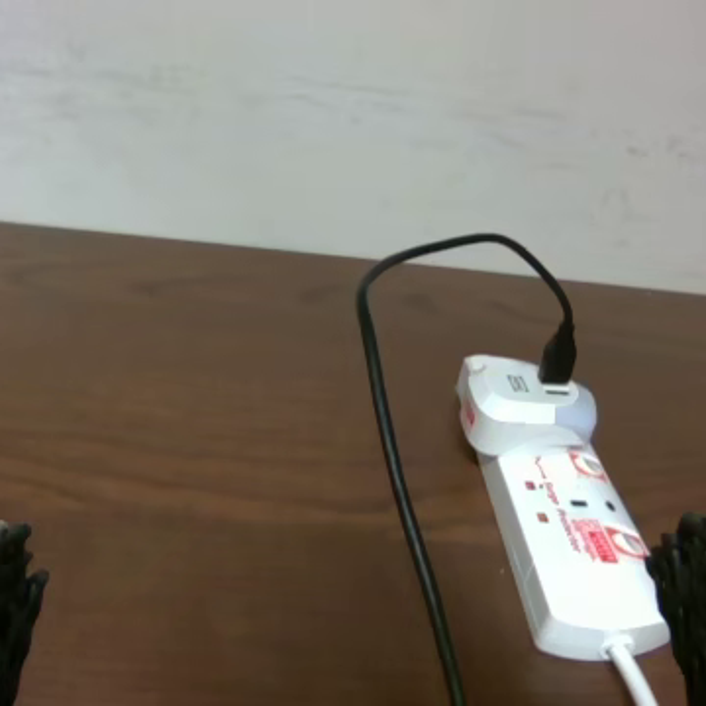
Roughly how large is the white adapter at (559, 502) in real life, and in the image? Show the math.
True size: about 15.8 cm
Opposite edges: (512, 362), (612, 659)
Size in the image = sqrt((612 - 512)^2 + (659 - 362)^2) = 313 px
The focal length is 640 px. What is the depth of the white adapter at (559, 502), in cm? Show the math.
Depth = focal length * true size / size in the image = 640 * 15.8 / 313 = 32.3 cm
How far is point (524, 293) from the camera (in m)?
0.58
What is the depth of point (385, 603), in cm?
28.5
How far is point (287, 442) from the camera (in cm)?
37.4
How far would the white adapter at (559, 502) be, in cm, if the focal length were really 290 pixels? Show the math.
Depth = focal length * true size / size in the image = 290 * 15.8 / 313 = 14.6 cm
